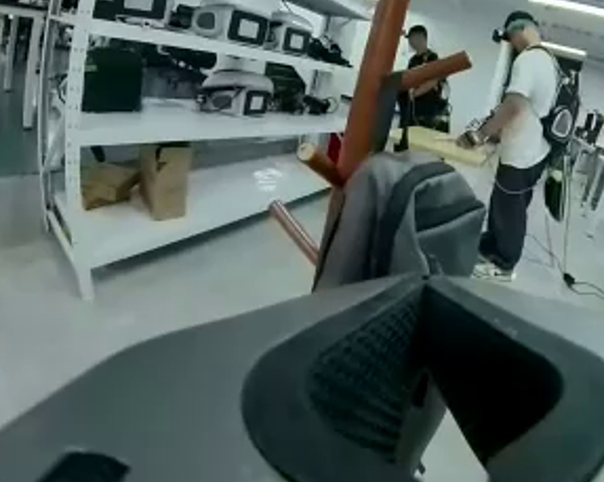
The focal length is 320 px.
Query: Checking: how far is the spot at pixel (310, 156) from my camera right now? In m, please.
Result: 0.241
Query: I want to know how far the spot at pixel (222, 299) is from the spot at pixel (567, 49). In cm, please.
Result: 625.3
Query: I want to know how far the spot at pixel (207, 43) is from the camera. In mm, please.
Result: 1180
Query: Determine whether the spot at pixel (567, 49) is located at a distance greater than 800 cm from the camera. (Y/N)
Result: N
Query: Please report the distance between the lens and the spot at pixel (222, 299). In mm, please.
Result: 1484
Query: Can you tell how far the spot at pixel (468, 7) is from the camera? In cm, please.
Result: 381.5
